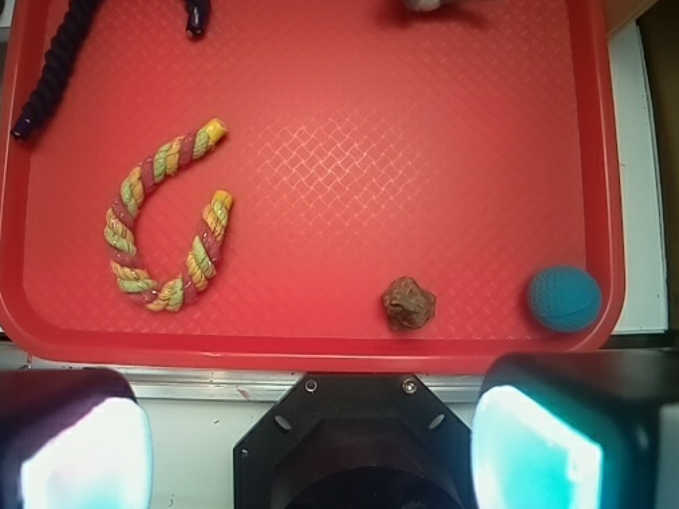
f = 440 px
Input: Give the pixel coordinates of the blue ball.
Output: (563, 298)
